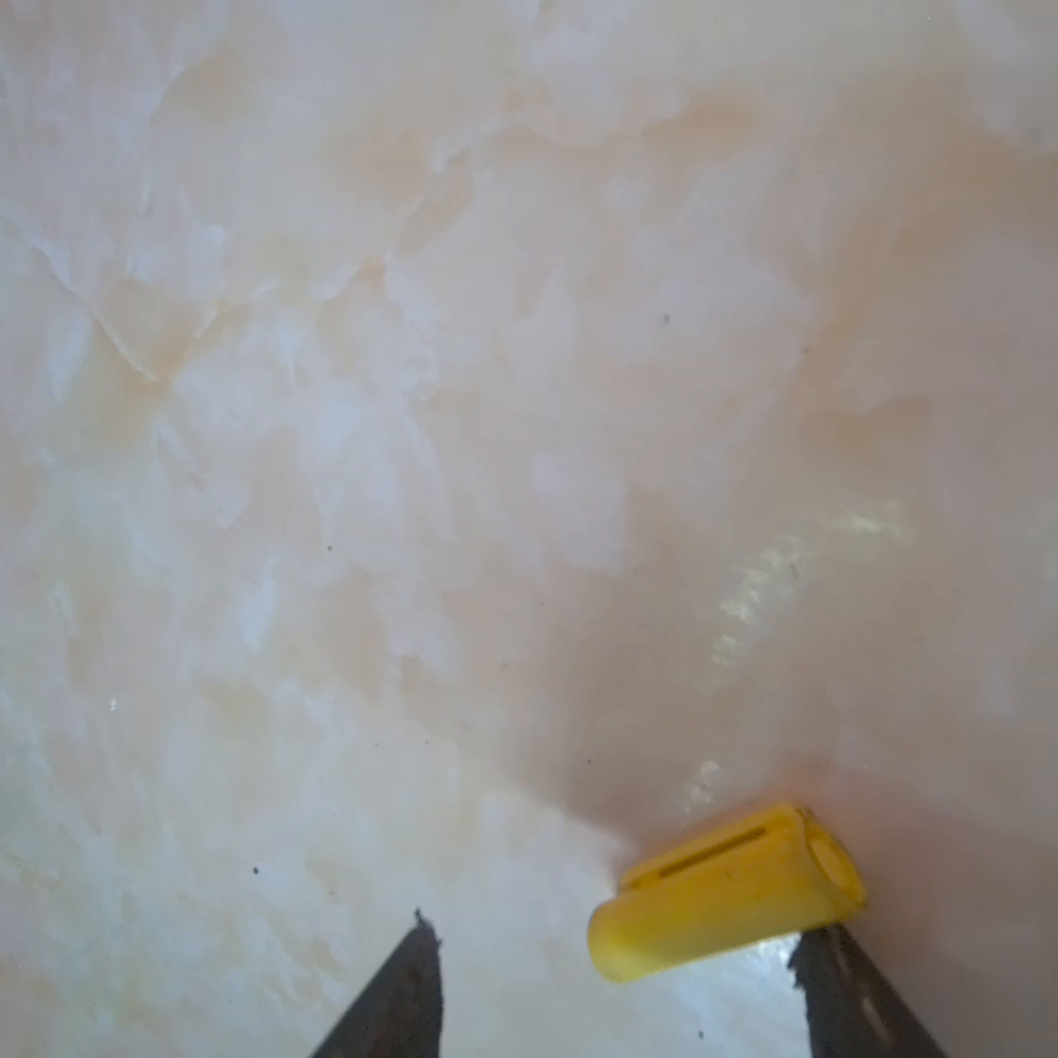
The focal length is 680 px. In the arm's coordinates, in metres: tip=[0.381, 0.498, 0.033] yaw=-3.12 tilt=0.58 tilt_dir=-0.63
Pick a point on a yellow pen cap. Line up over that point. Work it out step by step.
Yellow pen cap: pixel (723, 893)
Where the gripper would land: (643, 921)
Gap right in the picture ≈ 0.013 m
Gap up in the picture ≈ 0.009 m
Picture right, in the arm's axes = (cos(yaw), sin(yaw)) = (cos(-3.12), sin(-3.12)) = (-1.000, -0.022)
Picture up, in the arm's axes = (-sin(yaw), cos(yaw)) = (0.022, -1.000)
Move = gap right * picture right + gap up * picture up = 0.013 * (-1.000, -0.022) + 0.009 * (0.022, -1.000) = (-0.013, -0.009) m
Goal = tip + move = (0.381, 0.498) + (-0.013, -0.009) = (0.368, 0.489) m
Length of the move = sqrt((-0.013)^2 + (-0.009)^2) = 0.016 m
Already lined up (within 0.02 m)? 0.016 < 0.02, so yes
